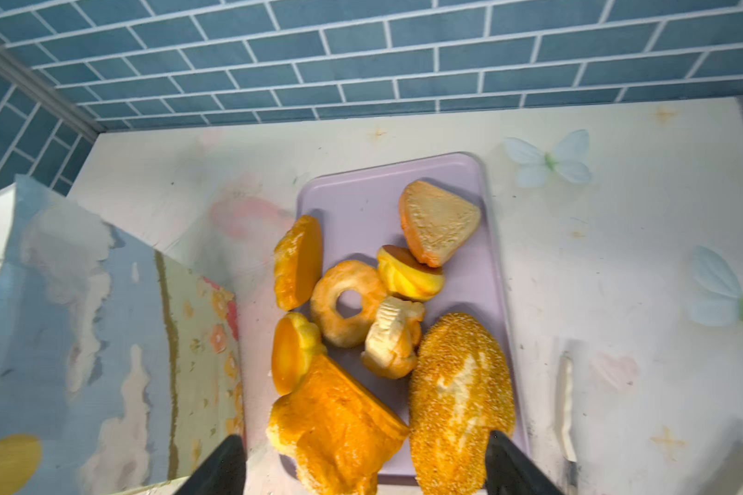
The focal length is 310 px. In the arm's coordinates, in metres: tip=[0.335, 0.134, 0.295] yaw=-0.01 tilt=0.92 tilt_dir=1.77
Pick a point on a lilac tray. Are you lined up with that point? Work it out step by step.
Lilac tray: pixel (353, 200)
Going straight down, the gripper lands at: (417, 430)
Offset right in the image ≈ -0.075 m
Offset up in the image ≈ 0.289 m
Image right, in the arm's axes = (cos(yaw), sin(yaw)) = (cos(-0.01), sin(-0.01)) = (1.000, -0.010)
Image up, in the arm's axes = (-sin(yaw), cos(yaw)) = (0.010, 1.000)
Move = offset right * image right + offset up * image up = -0.075 * (1.000, -0.010) + 0.289 * (0.010, 1.000) = (-0.072, 0.290) m
Target = tip + move = (0.335, 0.134) + (-0.072, 0.290) = (0.263, 0.424) m
Distance to move = sqrt((-0.072)^2 + 0.290^2) = 0.299 m
Lined up (within 0.02 m)? 0.299 >= 0.02, so no
